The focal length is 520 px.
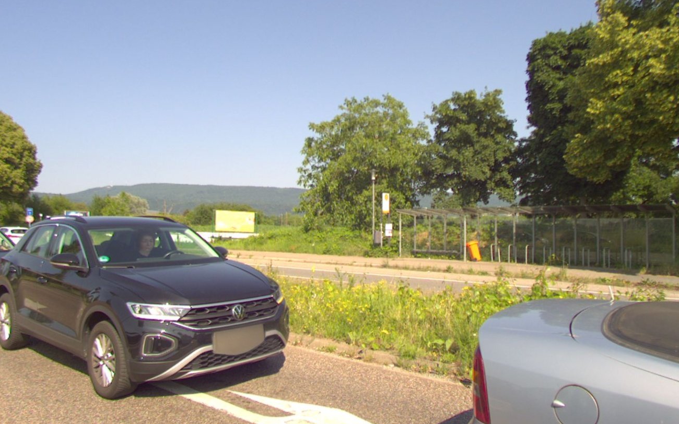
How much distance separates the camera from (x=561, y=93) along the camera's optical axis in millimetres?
28415

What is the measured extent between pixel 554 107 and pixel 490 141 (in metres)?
4.66

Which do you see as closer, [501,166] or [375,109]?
[501,166]

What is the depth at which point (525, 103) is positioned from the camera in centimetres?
3094

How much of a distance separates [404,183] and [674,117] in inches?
706

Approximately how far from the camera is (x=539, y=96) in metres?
30.0

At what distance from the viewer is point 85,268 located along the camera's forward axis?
478 centimetres

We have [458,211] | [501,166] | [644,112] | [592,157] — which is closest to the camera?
[644,112]

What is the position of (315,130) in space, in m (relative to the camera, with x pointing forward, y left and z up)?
(37.48, 1.70, 5.68)

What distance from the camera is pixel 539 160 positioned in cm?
3572

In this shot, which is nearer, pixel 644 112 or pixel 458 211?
pixel 644 112

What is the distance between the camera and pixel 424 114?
1366 inches

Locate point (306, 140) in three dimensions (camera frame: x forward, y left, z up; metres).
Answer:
(39.33, 2.43, 5.24)

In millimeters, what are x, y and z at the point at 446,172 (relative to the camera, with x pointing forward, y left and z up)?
(32013, -6603, 2342)

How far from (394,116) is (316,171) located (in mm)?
7366

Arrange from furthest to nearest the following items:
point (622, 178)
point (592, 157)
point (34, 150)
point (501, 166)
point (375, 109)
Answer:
point (34, 150) > point (375, 109) > point (501, 166) > point (622, 178) > point (592, 157)

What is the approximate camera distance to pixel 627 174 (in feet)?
93.1

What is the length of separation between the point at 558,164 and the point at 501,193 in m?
3.97

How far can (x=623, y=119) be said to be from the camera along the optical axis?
19001mm

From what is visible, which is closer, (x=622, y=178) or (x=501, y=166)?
(x=622, y=178)

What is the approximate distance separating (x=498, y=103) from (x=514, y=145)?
10.7 ft

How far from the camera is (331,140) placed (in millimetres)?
38039

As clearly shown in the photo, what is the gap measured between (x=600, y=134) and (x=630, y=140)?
48.7 inches
